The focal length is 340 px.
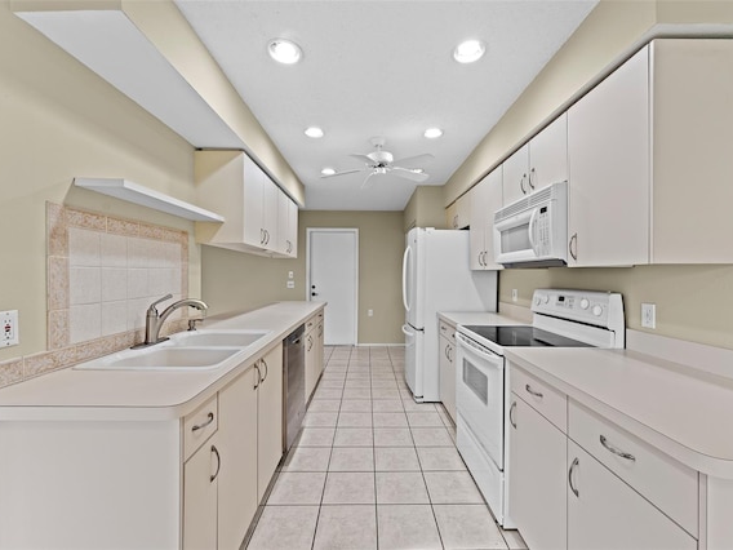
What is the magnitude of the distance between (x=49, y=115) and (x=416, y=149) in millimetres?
2560

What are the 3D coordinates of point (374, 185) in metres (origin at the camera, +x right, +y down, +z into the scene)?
(0.11, -1.16, 4.43)

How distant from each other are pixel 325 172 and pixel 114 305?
2.62m

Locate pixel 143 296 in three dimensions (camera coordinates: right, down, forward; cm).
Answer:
(-122, 12, 192)

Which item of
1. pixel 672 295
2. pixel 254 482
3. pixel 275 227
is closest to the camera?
pixel 672 295

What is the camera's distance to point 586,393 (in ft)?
3.61

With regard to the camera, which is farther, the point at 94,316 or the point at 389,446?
the point at 389,446

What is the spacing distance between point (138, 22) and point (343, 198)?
156 inches

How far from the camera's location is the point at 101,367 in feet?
4.54

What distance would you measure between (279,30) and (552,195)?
1.56 meters

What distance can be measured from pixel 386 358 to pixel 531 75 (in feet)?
13.7

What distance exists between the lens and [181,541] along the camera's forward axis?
1029mm

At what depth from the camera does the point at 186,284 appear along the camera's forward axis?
239 cm

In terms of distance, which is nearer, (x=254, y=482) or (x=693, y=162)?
(x=693, y=162)

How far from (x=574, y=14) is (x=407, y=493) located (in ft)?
8.55

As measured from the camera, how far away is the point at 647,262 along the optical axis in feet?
4.08

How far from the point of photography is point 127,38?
1314mm

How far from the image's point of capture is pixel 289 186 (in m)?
3.77

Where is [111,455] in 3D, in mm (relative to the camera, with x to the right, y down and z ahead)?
(-742, 525, 1019)

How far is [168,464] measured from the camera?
3.35 ft

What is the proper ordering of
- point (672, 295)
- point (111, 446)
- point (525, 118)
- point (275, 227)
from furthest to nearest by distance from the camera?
point (275, 227) → point (525, 118) → point (672, 295) → point (111, 446)

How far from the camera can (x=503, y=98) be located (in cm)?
225

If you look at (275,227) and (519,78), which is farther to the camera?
(275,227)
